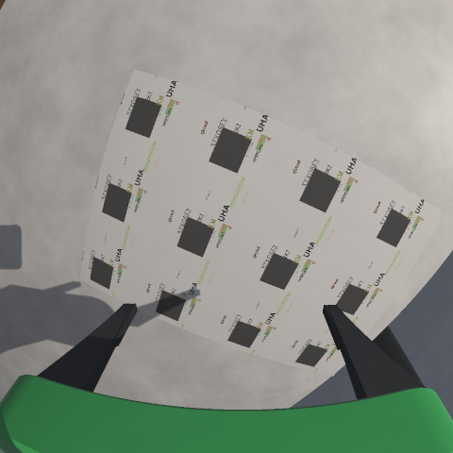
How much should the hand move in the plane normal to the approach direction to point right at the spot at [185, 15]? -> 3.8 centimeters left, then 19.8 centimeters up
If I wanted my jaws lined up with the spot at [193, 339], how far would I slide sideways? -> 4.3 centimeters left
